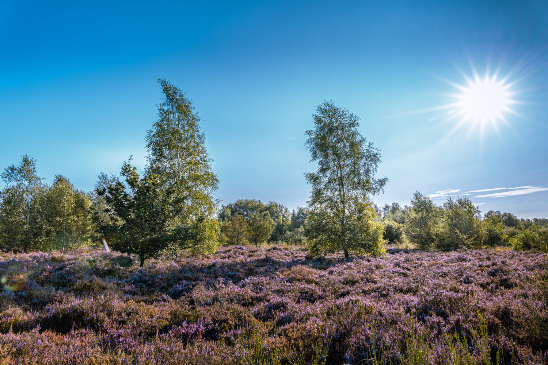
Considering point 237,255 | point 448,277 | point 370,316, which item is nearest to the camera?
point 370,316

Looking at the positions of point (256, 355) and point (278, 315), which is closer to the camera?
point (256, 355)

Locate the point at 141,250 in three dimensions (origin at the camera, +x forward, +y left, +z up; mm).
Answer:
(9539, 6318, -3251)

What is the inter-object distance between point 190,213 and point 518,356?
12.4 meters

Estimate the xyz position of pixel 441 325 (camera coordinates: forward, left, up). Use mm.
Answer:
(3592, -3011, -2573)

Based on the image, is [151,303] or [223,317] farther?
[151,303]

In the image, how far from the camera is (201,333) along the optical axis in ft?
12.3

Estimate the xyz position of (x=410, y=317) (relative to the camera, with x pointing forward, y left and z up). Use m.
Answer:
(3.93, -2.69, -2.67)

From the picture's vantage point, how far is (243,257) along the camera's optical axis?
14.2 meters

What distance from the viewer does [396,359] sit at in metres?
2.78

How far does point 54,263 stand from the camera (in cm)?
955

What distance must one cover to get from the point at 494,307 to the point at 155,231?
11646 millimetres

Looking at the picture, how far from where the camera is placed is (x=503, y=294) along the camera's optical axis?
5.10m

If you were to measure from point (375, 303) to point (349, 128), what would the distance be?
12.4 meters

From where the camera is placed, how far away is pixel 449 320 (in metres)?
3.86

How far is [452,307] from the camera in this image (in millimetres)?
4484

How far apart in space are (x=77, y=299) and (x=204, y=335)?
3.73 m

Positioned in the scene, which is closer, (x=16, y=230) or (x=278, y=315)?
(x=278, y=315)

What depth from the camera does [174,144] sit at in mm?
12422

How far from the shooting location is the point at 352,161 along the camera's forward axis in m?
14.3

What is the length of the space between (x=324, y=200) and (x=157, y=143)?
1144 centimetres

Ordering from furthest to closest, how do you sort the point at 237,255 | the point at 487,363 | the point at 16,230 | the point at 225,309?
the point at 16,230 > the point at 237,255 > the point at 225,309 > the point at 487,363

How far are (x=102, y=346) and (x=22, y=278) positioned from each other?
6.69 meters
